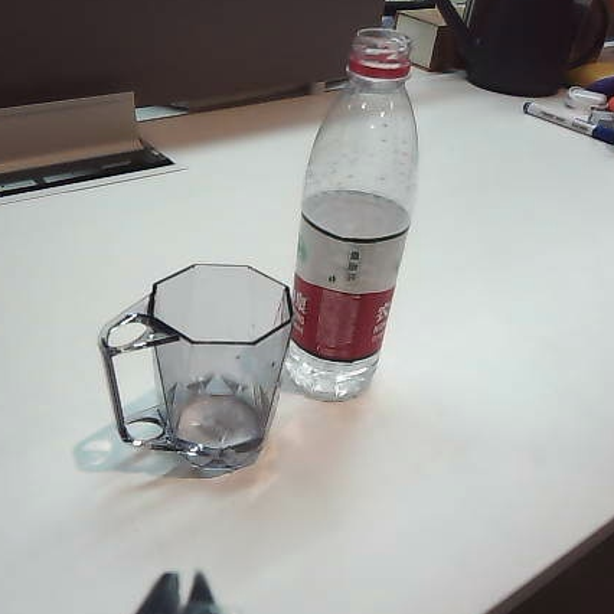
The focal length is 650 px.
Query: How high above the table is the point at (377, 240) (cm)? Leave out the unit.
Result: 12.5
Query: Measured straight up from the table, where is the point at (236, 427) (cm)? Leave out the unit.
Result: 3.4
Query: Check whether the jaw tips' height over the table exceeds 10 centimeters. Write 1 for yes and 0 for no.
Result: 1
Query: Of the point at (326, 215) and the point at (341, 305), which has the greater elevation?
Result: point at (326, 215)
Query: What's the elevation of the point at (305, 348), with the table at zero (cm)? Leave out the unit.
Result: 3.7
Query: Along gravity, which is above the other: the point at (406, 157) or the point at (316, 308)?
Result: point at (406, 157)
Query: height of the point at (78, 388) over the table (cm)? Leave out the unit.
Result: 0.0
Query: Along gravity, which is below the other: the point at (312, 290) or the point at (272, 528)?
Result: point at (272, 528)
